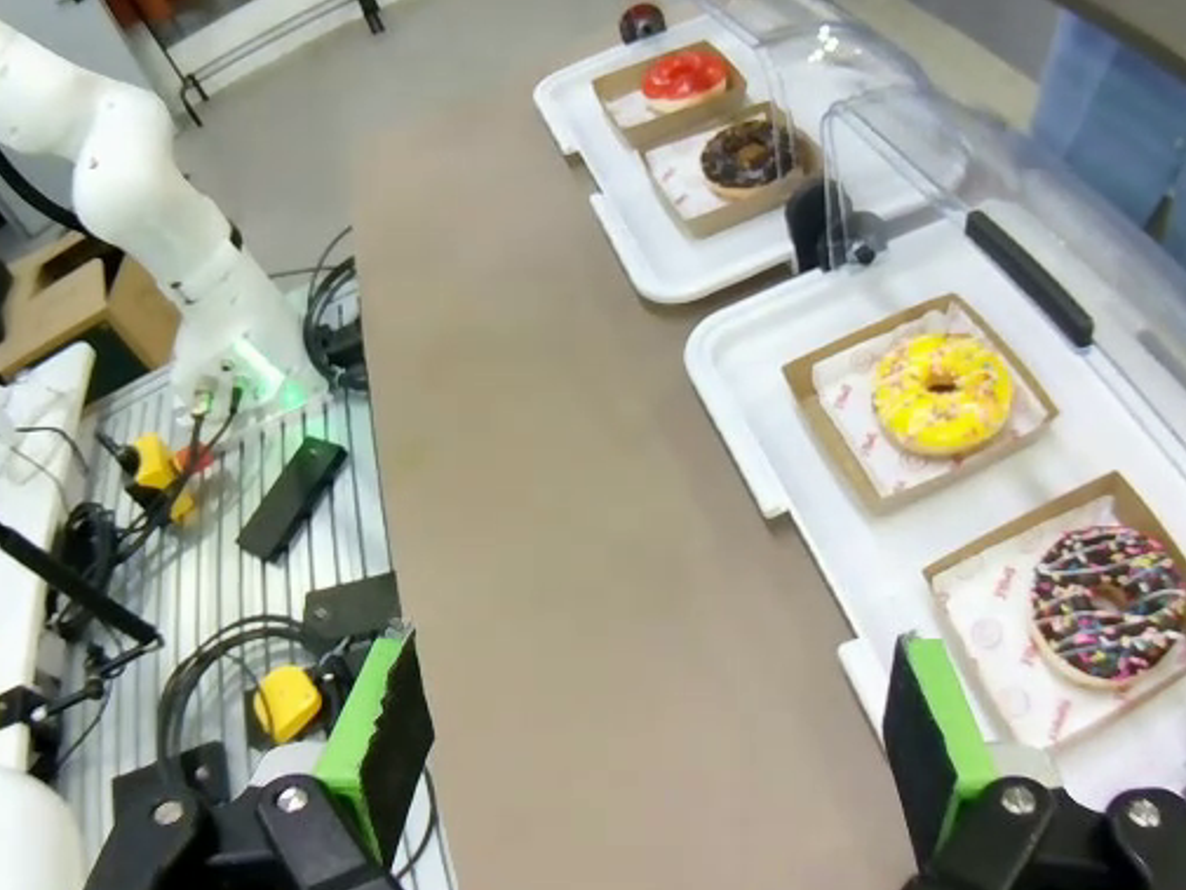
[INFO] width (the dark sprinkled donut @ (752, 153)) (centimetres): 8.6
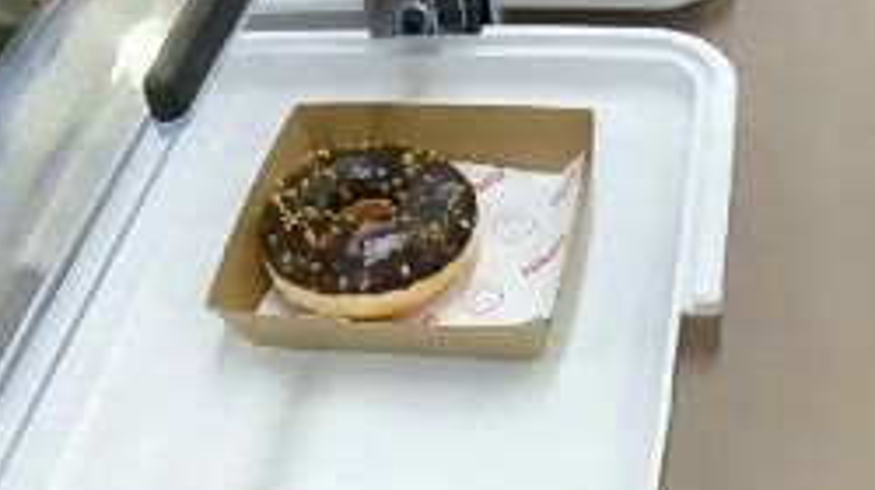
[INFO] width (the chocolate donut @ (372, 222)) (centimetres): 9.0
